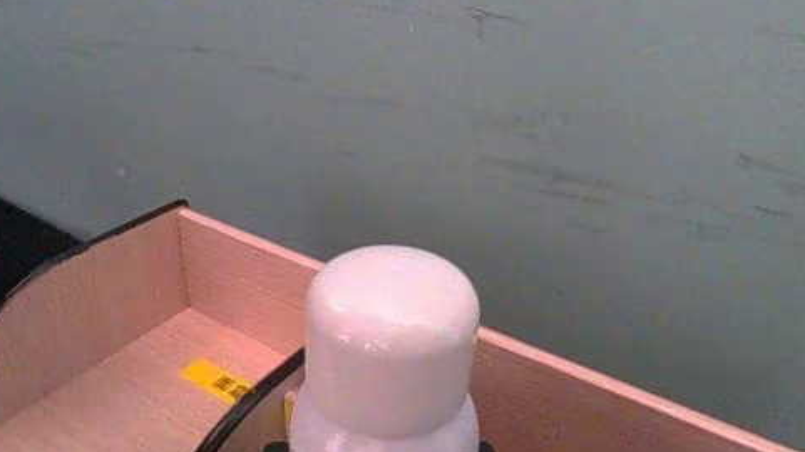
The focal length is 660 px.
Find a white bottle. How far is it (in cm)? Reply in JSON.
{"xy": [382, 431], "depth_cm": 12.2}
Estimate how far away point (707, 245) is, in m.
0.249
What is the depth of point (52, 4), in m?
0.440
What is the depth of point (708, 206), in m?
0.242
